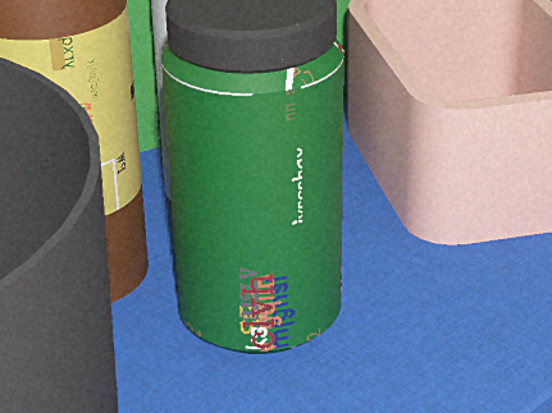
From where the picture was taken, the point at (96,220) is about 37.1 cm away.
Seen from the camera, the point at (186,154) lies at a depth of 44.9 cm.
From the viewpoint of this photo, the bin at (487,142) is 52.7 cm away.
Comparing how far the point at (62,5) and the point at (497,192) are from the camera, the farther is the point at (497,192).
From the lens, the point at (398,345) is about 49.1 cm away.
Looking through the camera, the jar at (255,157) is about 43.8 cm away.
